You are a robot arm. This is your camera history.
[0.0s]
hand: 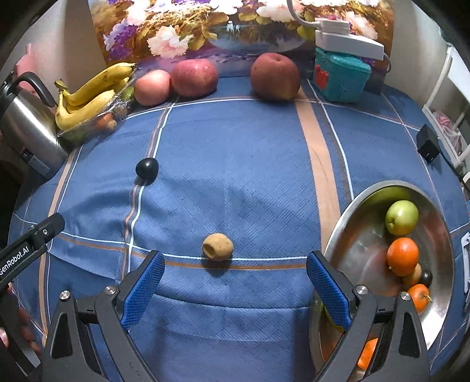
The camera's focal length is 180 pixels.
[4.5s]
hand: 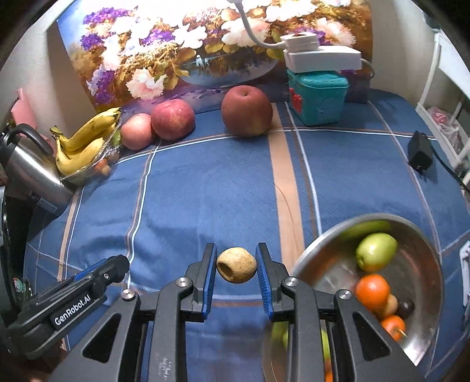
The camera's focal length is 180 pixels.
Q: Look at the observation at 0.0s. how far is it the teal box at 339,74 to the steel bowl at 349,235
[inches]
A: About 9.1 inches
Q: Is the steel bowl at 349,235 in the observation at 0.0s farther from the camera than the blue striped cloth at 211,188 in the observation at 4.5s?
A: No
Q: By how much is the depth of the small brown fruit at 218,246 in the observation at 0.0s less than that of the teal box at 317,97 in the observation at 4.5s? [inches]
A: 2.4 inches
